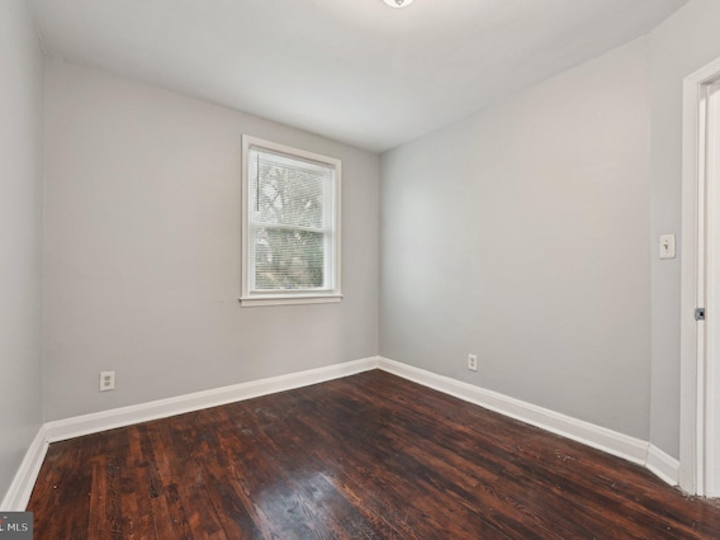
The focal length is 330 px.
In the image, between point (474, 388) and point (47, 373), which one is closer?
point (47, 373)

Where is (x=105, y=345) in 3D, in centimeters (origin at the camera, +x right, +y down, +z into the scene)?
(-180, 53, 231)

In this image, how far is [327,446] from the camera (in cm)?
215

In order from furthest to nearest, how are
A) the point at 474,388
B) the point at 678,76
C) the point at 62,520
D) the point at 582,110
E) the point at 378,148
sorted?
1. the point at 378,148
2. the point at 474,388
3. the point at 582,110
4. the point at 678,76
5. the point at 62,520

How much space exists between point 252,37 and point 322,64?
0.48 metres

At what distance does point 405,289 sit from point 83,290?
9.10 feet

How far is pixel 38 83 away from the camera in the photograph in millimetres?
1986

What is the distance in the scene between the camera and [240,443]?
2176mm

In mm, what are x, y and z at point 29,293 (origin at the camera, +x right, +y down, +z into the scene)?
(-1833, 130, 1801)

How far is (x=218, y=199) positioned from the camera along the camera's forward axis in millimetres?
2808

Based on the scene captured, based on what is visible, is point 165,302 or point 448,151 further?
point 448,151

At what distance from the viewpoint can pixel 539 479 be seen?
182cm

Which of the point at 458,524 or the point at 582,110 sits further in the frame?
the point at 582,110

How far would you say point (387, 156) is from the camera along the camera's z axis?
3889 millimetres

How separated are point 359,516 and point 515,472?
37.1 inches

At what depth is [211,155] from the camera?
277 cm

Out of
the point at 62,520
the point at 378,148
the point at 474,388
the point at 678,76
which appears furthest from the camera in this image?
the point at 378,148

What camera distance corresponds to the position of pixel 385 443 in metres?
2.21

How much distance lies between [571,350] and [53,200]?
11.9ft

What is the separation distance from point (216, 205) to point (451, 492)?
2.61 metres

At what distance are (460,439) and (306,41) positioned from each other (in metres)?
2.75

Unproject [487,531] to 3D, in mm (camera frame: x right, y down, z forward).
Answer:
(544, 1124, 1452)

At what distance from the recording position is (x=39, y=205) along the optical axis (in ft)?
6.66
